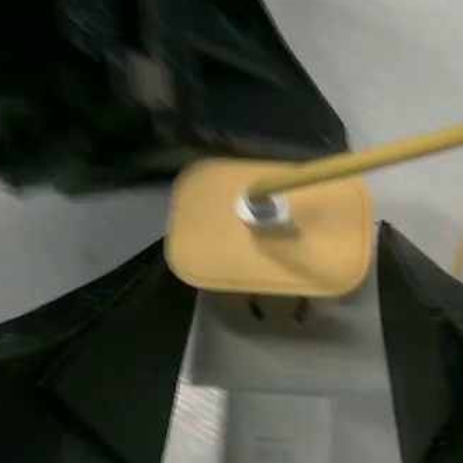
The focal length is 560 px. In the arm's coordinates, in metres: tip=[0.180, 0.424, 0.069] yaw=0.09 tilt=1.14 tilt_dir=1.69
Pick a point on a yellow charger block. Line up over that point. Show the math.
Yellow charger block: at (317, 258)
Going straight down, the gripper lands at: (285, 240)
Gap right in the picture: about 0.010 m
Gap up in the picture: about -0.008 m
Picture right, in the arm's axes = (cos(yaw), sin(yaw)) = (cos(0.09), sin(0.09)) = (0.996, 0.090)
Picture up, in the arm's axes = (-sin(yaw), cos(yaw)) = (-0.090, 0.996)
Move = gap right * picture right + gap up * picture up = 0.010 * (0.996, 0.090) + (-0.008) * (-0.090, 0.996) = (0.011, -0.007) m
Target = tip + move = (0.180, 0.424) + (0.011, -0.007) = (0.191, 0.417) m
Distance to move = sqrt(0.011^2 + (-0.007)^2) = 0.013 m
Lined up already (within 0.02 m)? 0.013 < 0.02, so yes
